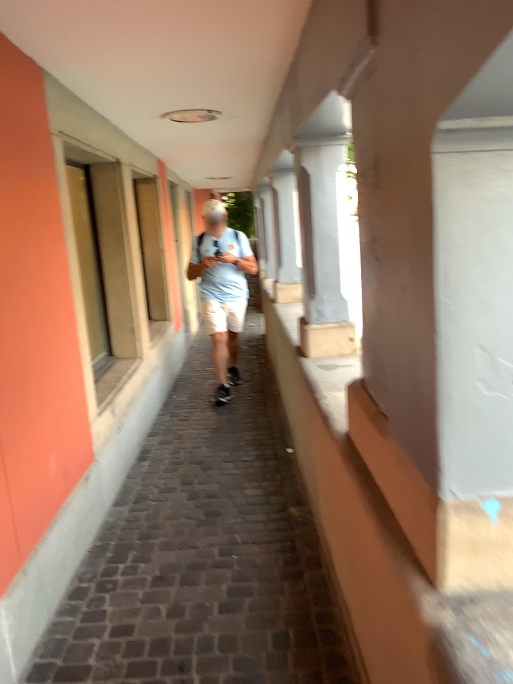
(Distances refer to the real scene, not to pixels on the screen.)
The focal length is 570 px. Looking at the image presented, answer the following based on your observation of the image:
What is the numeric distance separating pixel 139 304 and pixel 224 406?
1024 millimetres

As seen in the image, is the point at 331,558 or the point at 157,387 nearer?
the point at 331,558

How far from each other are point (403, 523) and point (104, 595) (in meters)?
1.45

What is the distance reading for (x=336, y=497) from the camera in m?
2.00

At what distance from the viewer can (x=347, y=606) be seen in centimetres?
189

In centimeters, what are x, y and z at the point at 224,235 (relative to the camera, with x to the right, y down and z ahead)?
(-27, -86, 467)

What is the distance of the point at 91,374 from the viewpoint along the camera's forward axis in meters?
2.85

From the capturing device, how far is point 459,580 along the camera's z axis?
3.66ft

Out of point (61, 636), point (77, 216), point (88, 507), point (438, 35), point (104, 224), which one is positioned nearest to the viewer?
point (438, 35)

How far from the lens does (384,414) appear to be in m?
1.53

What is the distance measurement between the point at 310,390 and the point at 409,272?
160cm

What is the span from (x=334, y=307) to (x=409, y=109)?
197 cm

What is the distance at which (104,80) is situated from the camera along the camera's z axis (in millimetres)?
2643

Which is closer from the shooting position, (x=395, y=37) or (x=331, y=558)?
(x=395, y=37)

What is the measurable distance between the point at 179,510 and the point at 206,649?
100 cm

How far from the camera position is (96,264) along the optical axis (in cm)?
393

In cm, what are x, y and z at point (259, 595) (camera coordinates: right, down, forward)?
(1, 98, 219)

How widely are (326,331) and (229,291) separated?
1.77m

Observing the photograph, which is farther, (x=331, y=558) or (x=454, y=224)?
(x=331, y=558)

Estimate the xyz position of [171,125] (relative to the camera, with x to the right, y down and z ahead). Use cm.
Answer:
(-57, -142, 378)

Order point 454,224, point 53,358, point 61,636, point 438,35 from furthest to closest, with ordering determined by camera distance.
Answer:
point 53,358, point 61,636, point 454,224, point 438,35

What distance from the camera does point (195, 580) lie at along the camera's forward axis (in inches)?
91.2

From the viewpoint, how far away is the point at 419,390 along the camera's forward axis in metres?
1.15
